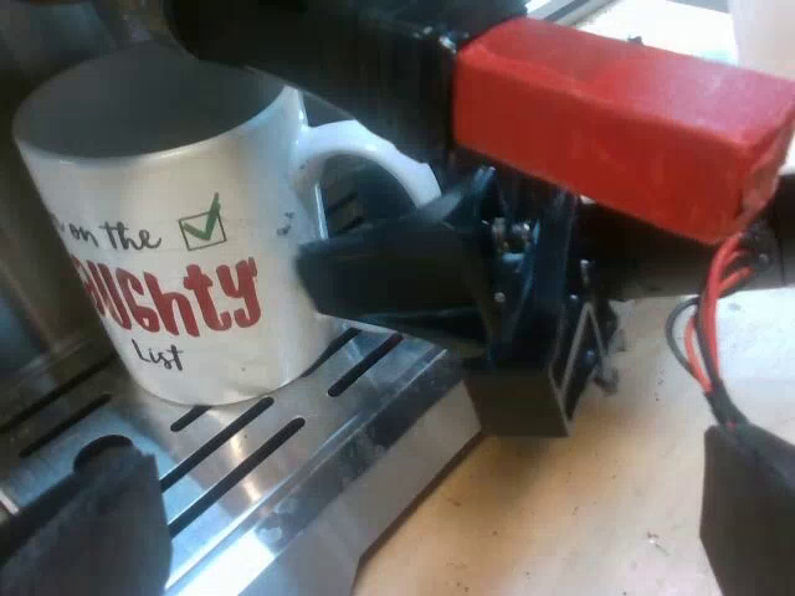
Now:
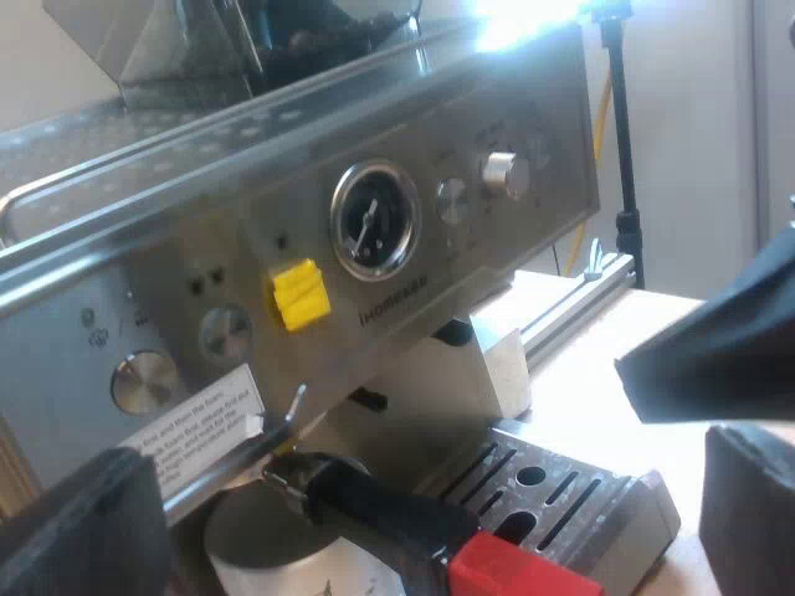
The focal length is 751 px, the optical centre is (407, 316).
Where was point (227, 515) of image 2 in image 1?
[58, 94]
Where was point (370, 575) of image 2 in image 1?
[289, 205]
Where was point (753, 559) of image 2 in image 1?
on the gripper
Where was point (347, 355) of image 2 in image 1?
out of view
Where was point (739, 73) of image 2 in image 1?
out of view
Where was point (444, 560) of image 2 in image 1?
[447, 42]
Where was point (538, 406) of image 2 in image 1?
hidden
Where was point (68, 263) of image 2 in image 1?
out of view
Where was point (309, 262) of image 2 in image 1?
out of view
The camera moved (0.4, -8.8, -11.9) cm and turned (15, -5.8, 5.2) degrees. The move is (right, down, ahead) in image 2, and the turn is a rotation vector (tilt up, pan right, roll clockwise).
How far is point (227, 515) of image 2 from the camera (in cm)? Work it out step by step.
Same point in image 1: (58, 94)
Lens distortion: small
Corrected for the turn = (58, 94) rotated by (-15, 5.8, -5.2) degrees = (149, 328)
Shift in y = 328 - 515 = -187 px
Pixels from centre = 328 - 316 = 12 px
Depth = (focal length * move down - pixels from centre * move ahead) / shift = (751 * (-8.8) - 12 * (-11.9)) / (-187) = (-6608.8 - (-142.8)) / (-187) = -6466 / (-187) = 34.6 cm
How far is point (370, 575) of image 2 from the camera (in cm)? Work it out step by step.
Same point in image 1: (289, 205)
Lens distortion: small
Corrected for the turn = (289, 205) rotated by (-15, 5.8, -5.2) degrees = (366, 410)
Shift in y = 410 - 575 = -165 px
Pixels from centre = 410 - 316 = 94 px
Depth = (focal length * move down - pixels from centre * move ahead) / shift = (751 * (-8.8) - 94 * (-11.9)) / (-165) = (-6608.8 - (-1118.6)) / (-165) = -5490.2 / (-165) = 33.3 cm
